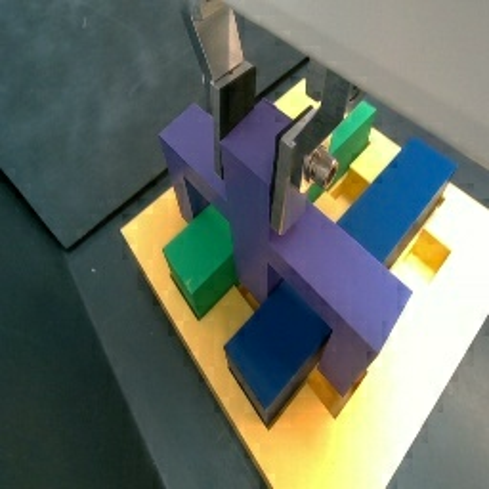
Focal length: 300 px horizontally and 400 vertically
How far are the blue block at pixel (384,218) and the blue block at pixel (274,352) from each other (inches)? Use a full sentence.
The real-world distance between the blue block at pixel (384,218) and the blue block at pixel (274,352) is approximately 4.2 inches.
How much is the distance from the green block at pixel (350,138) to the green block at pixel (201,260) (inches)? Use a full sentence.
The distance separating the green block at pixel (350,138) and the green block at pixel (201,260) is roughly 5.8 inches.
